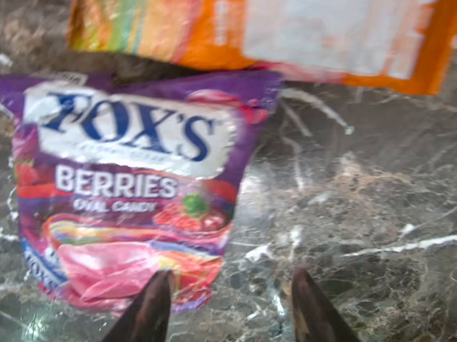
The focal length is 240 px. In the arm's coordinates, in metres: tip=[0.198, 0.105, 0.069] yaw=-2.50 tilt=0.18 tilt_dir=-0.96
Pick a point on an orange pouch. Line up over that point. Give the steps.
Orange pouch: at (326, 9)
Where the gripper would land: (231, 225)
Gap right in the picture ≈ 0.035 m
Gap up in the picture ≈ 0.096 m
Picture right, in the arm's axes = (cos(yaw), sin(yaw)) = (cos(-2.50), sin(-2.50)) = (-0.801, -0.598)
Picture up, in the arm's axes = (-sin(yaw), cos(yaw)) = (0.598, -0.801)
Move = gap right · picture right + gap up · picture up = 0.035 · (-0.801, -0.598) + 0.096 · (0.598, -0.801) = (0.029, -0.098) m
Goal = tip + move = (0.198, 0.105) + (0.029, -0.098) = (0.227, 0.007) m
Distance to move = √(0.029² + (-0.098)²) = 0.102 m
Lined up before moving (within 0.02 m)? 0.102 ≥ 0.02, so no
